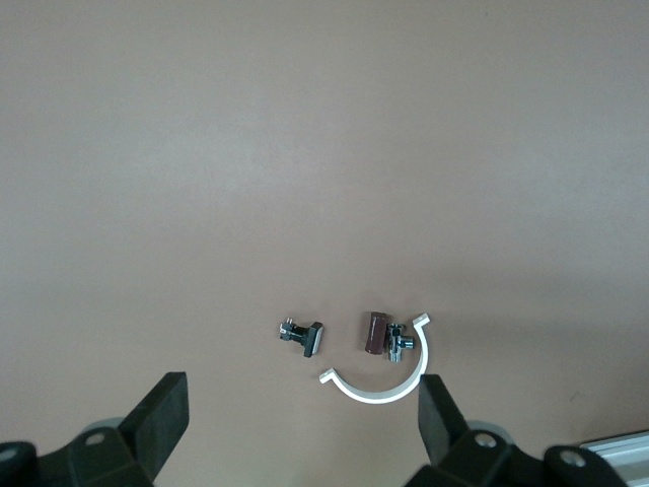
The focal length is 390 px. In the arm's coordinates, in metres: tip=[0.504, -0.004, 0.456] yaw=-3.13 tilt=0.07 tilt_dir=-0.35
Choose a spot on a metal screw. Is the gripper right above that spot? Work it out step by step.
Metal screw: pixel (571, 457)
Spot straight below the gripper: (342, 268)
Error right in the picture ~ 0.076 m
Error up in the picture ~ 0.013 m, after correcting for the viewing angle (in raw pixels, the point is below the landing spot)
Picture right, in the arm's axes = (cos(yaw), sin(yaw)) = (cos(-3.13), sin(-3.13)) = (-1.000, -0.012)
Picture up, in the arm's axes = (-sin(yaw), cos(yaw)) = (0.012, -1.000)
Move = error right * picture right + error up * picture up = 0.076 * (-1.000, -0.012) + 0.013 * (0.012, -1.000) = (-0.076, -0.014) m
Goal = tip + move = (0.504, -0.004) + (-0.076, -0.014) = (0.428, -0.018) m
Distance to move = sqrt((-0.076)**2 + (-0.014)**2) = 0.077 m
Lined up (within 0.02 m)? 0.077 >= 0.02, so no
